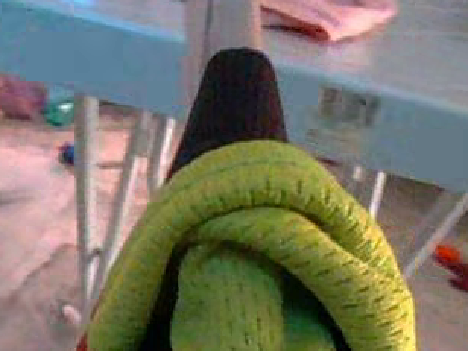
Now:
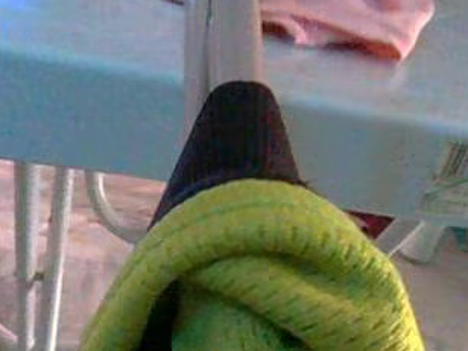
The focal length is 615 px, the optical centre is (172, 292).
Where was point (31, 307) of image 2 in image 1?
[90, 281]
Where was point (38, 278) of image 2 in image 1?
[96, 254]
